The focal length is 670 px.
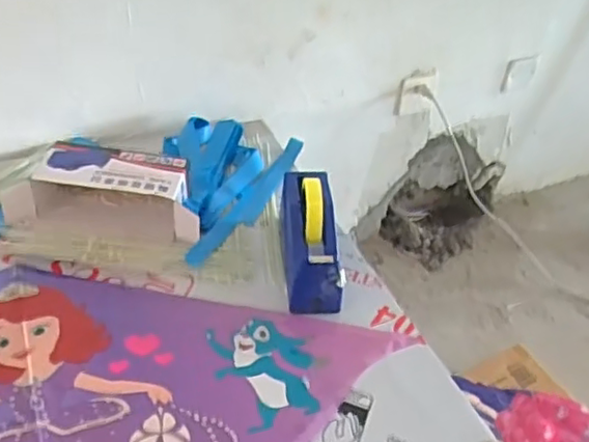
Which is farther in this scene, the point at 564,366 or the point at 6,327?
the point at 564,366

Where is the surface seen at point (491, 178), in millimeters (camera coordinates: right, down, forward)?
(506, -108, 1711)

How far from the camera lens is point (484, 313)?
1.50m

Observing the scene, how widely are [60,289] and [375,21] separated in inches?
29.80

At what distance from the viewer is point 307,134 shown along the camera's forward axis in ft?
4.39

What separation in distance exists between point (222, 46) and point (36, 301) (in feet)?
1.76

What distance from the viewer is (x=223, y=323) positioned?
34.13 inches

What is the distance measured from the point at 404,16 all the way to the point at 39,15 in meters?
0.66

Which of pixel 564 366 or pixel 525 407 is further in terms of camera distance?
pixel 564 366

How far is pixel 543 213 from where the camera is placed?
1732mm

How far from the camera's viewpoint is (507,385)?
1.19 m

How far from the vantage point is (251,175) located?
109.4 centimetres

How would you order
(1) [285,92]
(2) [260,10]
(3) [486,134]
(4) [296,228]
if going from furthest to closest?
(3) [486,134]
(1) [285,92]
(2) [260,10]
(4) [296,228]

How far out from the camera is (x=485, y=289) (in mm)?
1525

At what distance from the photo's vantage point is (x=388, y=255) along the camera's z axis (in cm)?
162.5

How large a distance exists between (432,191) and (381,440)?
1.11 metres

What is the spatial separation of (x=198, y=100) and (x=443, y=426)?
703 millimetres

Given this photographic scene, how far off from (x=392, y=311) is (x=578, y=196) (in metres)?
1.21

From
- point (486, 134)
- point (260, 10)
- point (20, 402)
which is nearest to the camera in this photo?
point (20, 402)

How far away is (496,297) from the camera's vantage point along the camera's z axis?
152.1cm

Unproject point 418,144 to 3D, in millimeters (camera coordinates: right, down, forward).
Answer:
(283, -174, 1517)

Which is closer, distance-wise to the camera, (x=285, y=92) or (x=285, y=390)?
(x=285, y=390)

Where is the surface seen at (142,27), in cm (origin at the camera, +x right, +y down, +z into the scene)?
(-24.4, -31.1, 107.4)
